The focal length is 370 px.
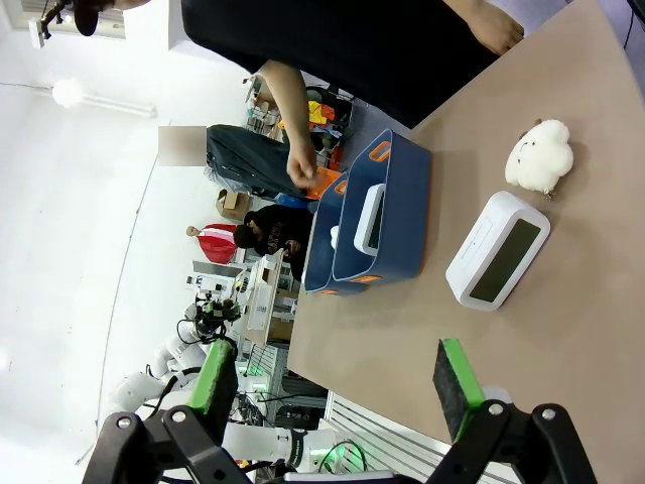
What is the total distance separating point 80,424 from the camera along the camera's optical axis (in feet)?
12.05

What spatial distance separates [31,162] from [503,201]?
18.641 feet

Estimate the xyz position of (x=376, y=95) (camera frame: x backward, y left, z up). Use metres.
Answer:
(-0.810, -0.125, 0.364)

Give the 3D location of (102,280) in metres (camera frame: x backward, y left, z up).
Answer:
(-4.193, 2.918, -0.425)

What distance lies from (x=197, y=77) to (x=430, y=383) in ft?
15.15

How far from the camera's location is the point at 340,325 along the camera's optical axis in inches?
34.84

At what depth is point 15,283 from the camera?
11.844 ft

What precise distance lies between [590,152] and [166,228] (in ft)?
16.57

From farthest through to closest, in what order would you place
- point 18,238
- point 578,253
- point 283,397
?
point 18,238, point 283,397, point 578,253

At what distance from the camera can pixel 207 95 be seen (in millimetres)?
4344

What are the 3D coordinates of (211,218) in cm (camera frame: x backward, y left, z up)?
(-508.9, 162.4, 43.7)

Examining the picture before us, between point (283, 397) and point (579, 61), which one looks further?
point (283, 397)

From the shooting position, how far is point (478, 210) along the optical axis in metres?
0.50

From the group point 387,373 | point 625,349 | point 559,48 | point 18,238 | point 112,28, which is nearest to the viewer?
point 625,349

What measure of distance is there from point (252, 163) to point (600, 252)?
2.02 meters

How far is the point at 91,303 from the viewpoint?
407.5cm

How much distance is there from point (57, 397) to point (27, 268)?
1.76m

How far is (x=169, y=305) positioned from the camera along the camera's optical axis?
457.9 centimetres

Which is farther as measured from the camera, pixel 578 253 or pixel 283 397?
pixel 283 397

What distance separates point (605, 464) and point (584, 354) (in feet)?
0.37

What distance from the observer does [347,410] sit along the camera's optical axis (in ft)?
3.46

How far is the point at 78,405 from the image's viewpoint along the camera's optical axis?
372.2cm

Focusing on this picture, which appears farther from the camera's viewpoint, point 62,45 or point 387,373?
point 62,45
